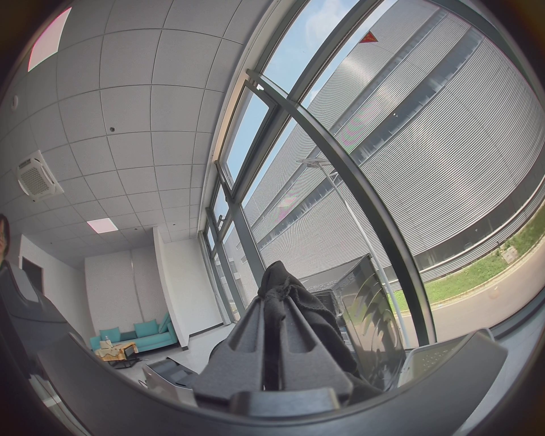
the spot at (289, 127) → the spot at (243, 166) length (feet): 2.4
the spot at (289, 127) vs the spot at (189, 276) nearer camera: spot at (289, 127)
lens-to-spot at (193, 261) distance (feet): 15.3
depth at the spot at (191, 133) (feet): 5.9
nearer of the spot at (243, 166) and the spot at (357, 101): spot at (357, 101)
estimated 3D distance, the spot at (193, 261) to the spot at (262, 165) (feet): 15.0
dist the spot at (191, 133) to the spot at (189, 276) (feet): 14.4
